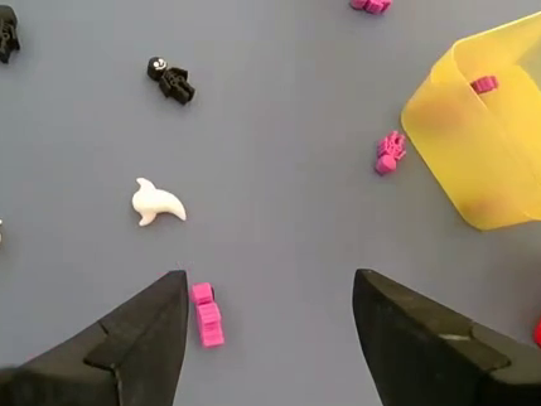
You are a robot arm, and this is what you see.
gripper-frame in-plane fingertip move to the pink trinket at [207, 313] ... Left by 2.5 cm and down by 6.3 cm.
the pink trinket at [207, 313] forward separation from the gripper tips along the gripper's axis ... 9.1 cm.
